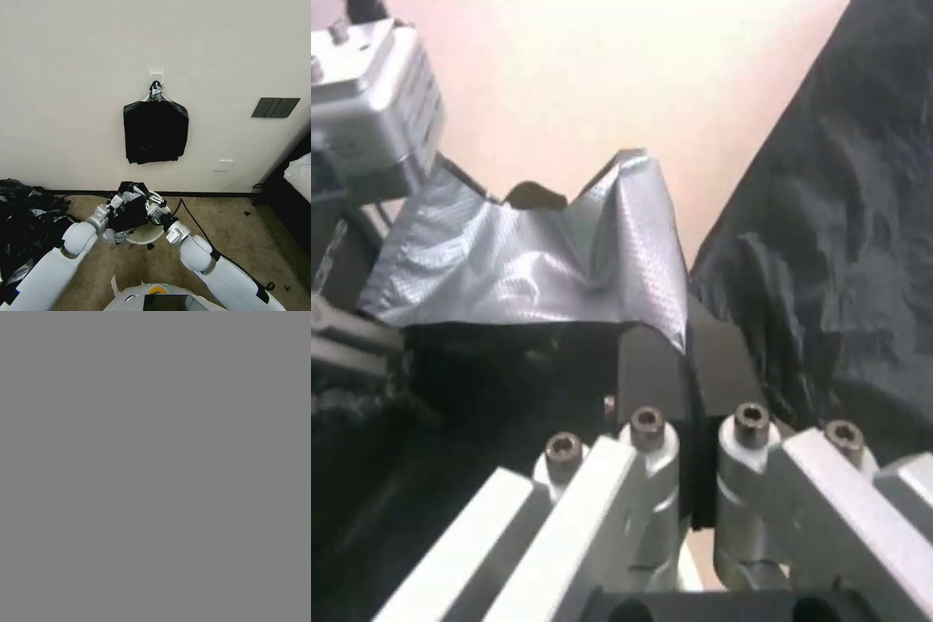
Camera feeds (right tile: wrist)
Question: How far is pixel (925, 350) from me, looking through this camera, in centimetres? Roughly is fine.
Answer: 30 cm, roughly.

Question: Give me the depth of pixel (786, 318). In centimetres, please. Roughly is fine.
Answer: 34 cm from the camera.

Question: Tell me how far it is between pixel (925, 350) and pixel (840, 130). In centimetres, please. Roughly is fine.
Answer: It comes to 14 cm.

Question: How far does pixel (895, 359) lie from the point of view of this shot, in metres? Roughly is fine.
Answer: That's 0.30 m.

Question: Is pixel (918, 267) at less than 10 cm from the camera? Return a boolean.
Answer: False

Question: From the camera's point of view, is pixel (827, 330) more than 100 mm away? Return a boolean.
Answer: True

